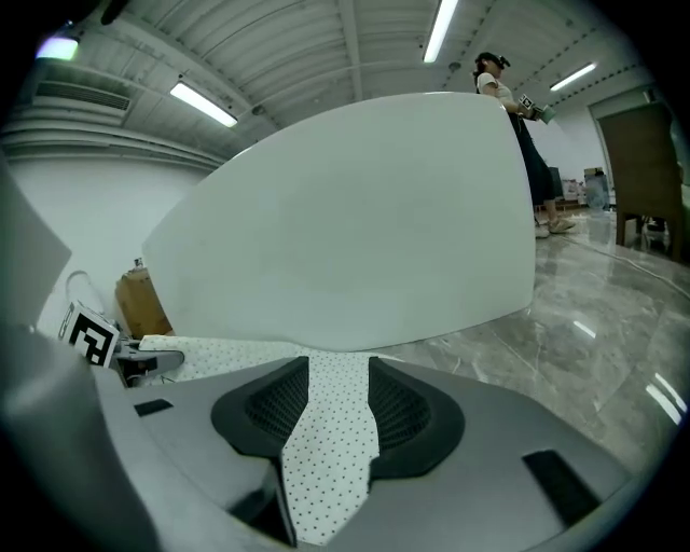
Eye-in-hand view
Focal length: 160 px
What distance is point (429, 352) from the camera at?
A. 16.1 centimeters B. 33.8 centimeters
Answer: B
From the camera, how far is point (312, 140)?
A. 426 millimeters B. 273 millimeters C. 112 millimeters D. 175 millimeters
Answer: B
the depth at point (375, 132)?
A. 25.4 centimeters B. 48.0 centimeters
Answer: A
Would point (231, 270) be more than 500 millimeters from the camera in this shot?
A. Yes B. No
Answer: B
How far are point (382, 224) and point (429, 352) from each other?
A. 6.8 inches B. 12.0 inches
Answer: B
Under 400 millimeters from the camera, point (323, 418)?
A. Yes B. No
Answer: A
